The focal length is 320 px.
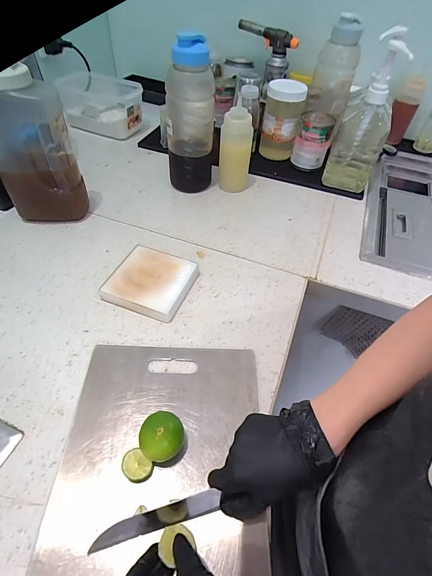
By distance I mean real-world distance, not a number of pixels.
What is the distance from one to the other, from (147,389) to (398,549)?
0.985 ft

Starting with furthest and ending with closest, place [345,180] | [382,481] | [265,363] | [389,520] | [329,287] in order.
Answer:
[345,180], [329,287], [265,363], [382,481], [389,520]

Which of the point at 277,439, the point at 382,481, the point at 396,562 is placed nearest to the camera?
the point at 396,562

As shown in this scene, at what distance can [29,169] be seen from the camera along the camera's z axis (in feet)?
1.736

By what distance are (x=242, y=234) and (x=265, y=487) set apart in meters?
0.443

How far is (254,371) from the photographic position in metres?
0.440

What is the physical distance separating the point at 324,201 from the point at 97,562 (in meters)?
0.708

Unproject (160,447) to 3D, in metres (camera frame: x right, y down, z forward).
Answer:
(-0.059, 0.169, 0.337)

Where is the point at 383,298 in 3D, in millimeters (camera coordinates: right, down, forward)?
(289, 18, 547)

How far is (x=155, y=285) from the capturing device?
0.513 metres

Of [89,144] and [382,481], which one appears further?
[89,144]

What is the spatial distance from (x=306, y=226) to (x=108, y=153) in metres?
0.517

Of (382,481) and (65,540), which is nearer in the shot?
(382,481)

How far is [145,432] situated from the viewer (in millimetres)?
343

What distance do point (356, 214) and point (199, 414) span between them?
548 mm

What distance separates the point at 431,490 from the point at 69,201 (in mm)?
624

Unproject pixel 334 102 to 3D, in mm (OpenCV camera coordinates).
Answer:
(277, -436, 745)

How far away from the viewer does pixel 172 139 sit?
0.628 m

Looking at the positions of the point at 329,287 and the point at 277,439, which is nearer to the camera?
the point at 277,439

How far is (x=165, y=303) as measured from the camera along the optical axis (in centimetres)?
49.0

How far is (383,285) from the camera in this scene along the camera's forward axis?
56.3 centimetres

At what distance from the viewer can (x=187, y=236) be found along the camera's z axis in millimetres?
621

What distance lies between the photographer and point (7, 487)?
0.340 metres
